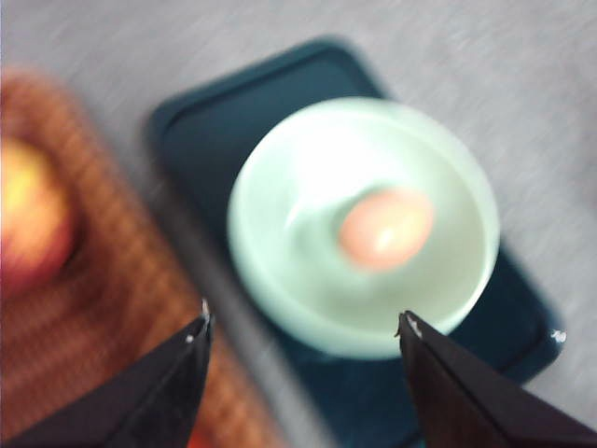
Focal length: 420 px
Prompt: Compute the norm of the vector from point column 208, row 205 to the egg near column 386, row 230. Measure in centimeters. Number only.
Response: 11.4

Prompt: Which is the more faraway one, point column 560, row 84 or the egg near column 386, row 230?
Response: point column 560, row 84

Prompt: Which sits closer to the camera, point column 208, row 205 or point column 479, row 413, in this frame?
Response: point column 479, row 413

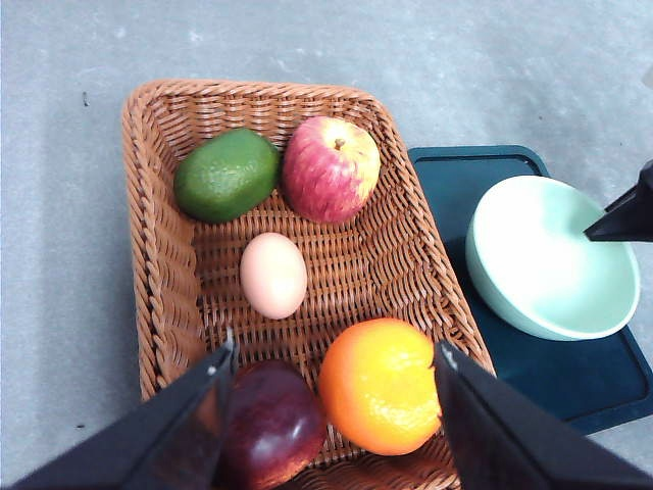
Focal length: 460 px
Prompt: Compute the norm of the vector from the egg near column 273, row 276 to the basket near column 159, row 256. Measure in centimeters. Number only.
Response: 6.9

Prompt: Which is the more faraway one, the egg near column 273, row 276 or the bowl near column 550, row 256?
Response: bowl

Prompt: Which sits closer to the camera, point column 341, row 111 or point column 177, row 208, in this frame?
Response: point column 177, row 208

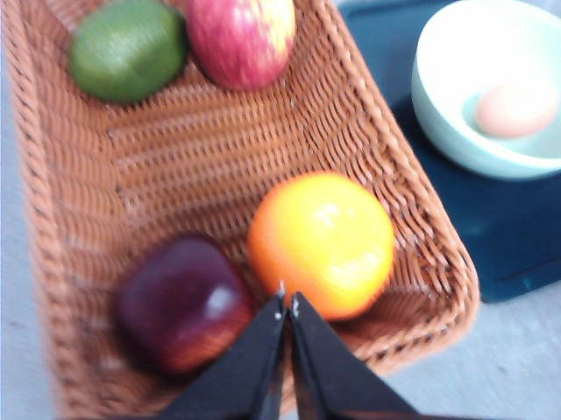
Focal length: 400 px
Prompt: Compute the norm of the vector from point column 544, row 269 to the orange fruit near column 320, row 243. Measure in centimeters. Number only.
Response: 18.0

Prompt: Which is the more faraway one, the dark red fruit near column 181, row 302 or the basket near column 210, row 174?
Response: basket

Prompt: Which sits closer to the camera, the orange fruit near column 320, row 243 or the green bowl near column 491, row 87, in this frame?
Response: orange fruit

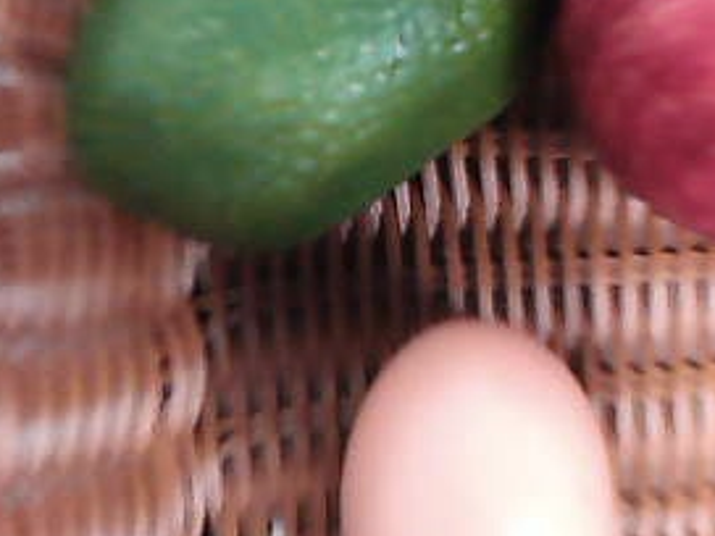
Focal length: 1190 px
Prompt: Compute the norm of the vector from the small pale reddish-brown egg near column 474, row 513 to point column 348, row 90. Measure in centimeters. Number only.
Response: 6.3

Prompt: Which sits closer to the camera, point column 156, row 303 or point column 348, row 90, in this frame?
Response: point column 348, row 90

